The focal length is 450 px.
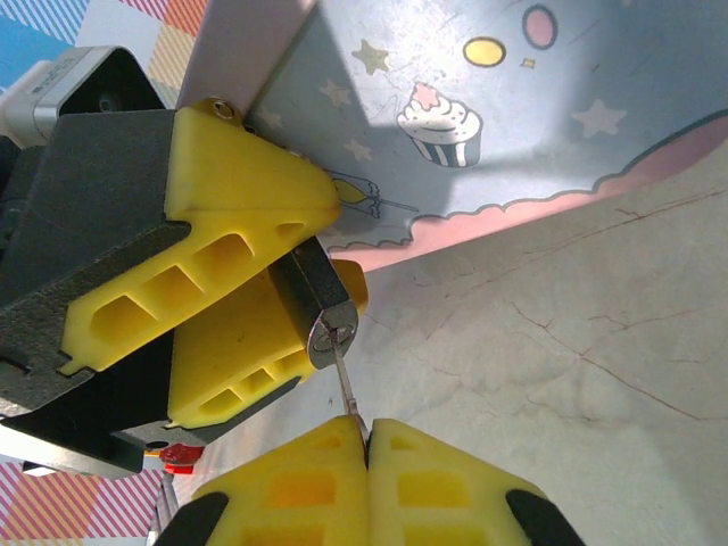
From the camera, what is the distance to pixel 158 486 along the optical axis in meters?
0.606

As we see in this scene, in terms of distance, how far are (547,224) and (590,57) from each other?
80mm

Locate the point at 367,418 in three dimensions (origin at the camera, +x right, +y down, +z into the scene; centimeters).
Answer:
(0.4, 6.6, 20.4)

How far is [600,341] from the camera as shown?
0.118 meters

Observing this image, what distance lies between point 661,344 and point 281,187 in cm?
9.5

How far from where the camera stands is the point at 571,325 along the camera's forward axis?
12.6cm

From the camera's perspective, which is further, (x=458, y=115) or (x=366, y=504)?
(x=458, y=115)

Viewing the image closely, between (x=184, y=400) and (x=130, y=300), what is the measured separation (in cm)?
3.7

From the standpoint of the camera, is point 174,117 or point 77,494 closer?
point 174,117

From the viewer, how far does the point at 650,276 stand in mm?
111

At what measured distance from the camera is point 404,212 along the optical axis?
10.8 cm

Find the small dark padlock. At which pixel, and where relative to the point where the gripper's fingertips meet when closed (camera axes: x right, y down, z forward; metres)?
(308,290), offset (-0.013, -0.031, 0.008)

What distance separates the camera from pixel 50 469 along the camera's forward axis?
0.358 ft

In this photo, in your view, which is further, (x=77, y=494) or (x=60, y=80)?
(x=77, y=494)

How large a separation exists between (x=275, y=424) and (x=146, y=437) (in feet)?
0.626

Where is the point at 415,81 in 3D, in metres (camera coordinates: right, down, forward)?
(0.010, -0.035, 0.082)

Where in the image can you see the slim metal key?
(348, 393)

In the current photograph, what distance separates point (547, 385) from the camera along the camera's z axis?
5.05 inches

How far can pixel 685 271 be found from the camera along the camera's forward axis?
0.104 meters
